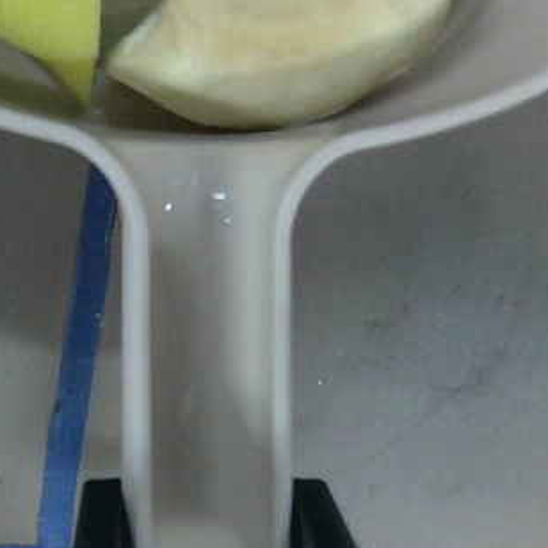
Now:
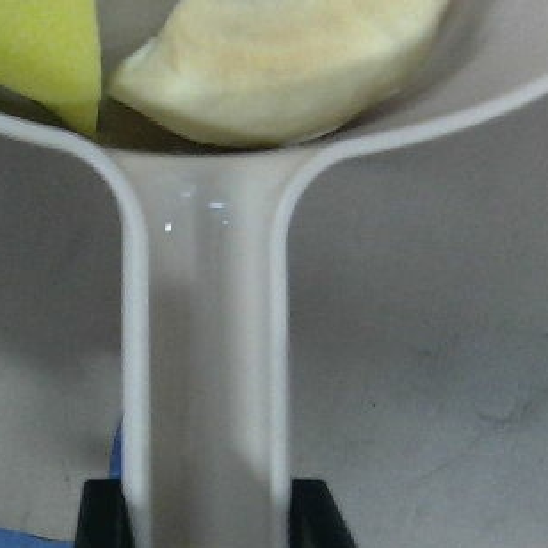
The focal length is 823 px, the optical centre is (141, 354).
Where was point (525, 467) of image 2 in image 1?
[480, 435]
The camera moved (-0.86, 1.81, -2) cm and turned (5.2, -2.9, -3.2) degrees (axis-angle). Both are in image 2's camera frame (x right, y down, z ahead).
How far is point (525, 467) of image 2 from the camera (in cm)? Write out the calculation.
Same point in image 1: (480, 435)
Lens distortion: small
Without the rotation = (480, 435) rotated by (-5.2, 2.9, 3.2) degrees = (528, 535)
Parallax in y = 535 - 467 = 68 px
Pixels from centre = 535 - 354 = 181 px
Depth = (focal length * move down - pixels from centre * move ahead) / parallax = (823 * 1.81 - 181 * (-2)) / 68 = (1489.63 - (-362)) / 68 = 1851.63 / 68 = 27.2 cm
